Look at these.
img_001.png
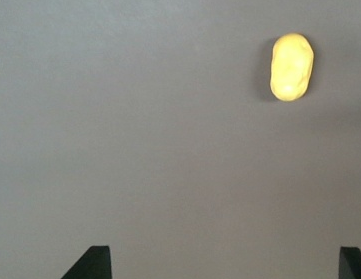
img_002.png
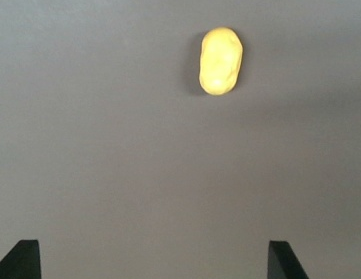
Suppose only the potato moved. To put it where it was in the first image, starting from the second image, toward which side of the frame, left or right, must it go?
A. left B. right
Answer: B.
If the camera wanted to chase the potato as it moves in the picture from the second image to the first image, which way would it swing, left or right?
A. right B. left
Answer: A.
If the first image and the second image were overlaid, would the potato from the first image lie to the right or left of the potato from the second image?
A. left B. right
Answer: B.
